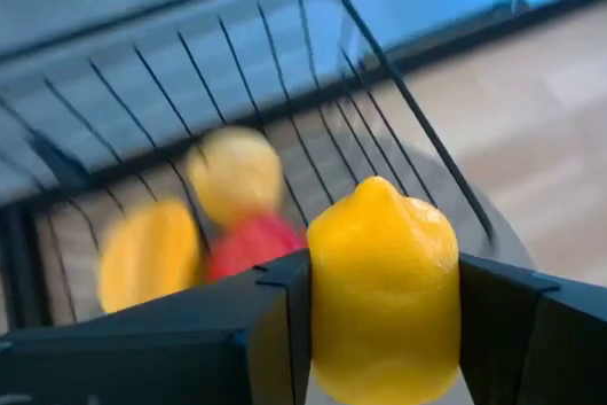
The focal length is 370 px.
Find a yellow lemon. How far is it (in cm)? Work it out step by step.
Location: (235, 166)
Edges: (195, 188), (278, 158)
Apparent size = sqrt((278 - 195)^2 + (188 - 158)^2) = 88 px
True size: about 7.3 cm
Depth = focal length * true size / apparent size = 370 * 7.3 / 88 = 30.7 cm
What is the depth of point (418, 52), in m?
0.384
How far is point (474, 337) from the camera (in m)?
0.090
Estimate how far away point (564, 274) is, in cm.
32.1
